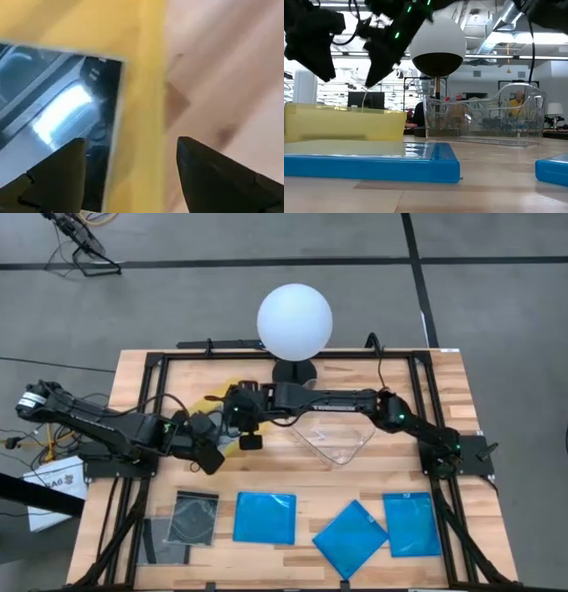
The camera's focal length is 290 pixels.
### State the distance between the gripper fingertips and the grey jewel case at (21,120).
approximately 147 mm

